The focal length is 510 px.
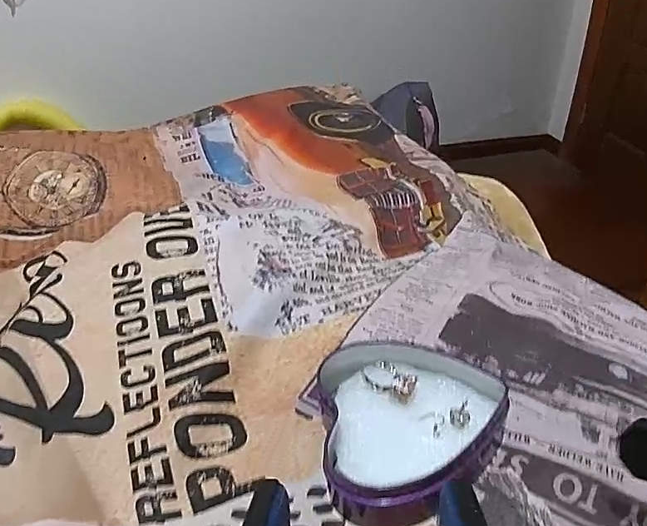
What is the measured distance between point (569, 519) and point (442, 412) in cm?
8.7

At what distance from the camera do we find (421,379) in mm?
266

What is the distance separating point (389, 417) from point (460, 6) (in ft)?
5.80

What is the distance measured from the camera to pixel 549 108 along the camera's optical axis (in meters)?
2.12

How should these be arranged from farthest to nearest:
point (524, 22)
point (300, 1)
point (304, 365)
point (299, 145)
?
1. point (524, 22)
2. point (300, 1)
3. point (299, 145)
4. point (304, 365)

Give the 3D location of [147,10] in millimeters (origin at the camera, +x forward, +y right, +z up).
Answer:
(1216, -478, 704)

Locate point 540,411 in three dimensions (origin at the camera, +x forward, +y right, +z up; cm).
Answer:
(26.4, 12.4, -8.2)

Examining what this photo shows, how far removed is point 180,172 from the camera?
2.197 feet

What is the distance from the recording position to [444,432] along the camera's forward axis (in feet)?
0.78

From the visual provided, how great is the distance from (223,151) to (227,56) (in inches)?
32.32

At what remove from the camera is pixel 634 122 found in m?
1.74

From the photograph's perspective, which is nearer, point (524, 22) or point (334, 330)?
point (334, 330)

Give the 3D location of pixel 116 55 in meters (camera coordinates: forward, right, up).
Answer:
(1.244, -0.563, 0.589)

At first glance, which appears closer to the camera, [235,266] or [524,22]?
[235,266]

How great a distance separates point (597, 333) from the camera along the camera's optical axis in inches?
12.74

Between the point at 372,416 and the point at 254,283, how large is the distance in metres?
0.15

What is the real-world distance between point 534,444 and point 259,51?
4.709 feet

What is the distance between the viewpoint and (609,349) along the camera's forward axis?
0.31 meters

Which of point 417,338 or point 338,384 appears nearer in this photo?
point 338,384

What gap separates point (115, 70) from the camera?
126.5 cm

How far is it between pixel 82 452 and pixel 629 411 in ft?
1.04

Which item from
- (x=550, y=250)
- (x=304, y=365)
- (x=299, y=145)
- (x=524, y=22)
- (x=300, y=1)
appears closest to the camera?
(x=304, y=365)

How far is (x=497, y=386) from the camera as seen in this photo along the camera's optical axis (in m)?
0.24
